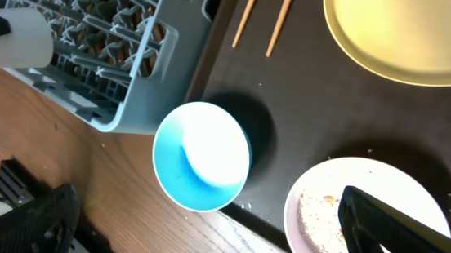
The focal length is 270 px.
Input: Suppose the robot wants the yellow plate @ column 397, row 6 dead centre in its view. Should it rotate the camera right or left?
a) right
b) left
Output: a)
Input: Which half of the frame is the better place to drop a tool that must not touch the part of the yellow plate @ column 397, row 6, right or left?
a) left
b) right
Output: a)
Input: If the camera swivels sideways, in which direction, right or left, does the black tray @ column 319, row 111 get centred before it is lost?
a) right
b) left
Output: a)
